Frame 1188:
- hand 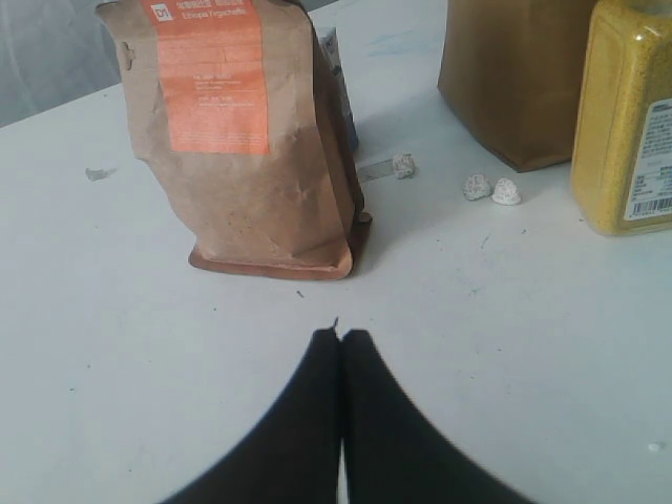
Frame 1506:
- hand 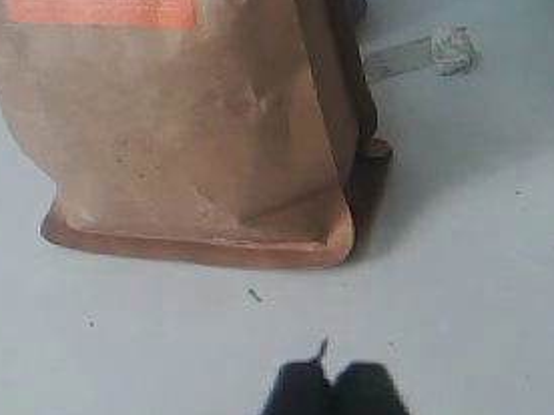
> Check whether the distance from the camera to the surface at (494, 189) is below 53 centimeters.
yep
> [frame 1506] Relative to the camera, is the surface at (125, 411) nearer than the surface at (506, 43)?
yep
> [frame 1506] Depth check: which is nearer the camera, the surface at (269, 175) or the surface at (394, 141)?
surface at (269, 175)
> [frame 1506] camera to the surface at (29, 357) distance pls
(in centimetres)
32.5
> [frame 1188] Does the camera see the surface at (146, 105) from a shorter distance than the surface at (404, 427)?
nope
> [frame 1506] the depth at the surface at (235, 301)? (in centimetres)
32.4
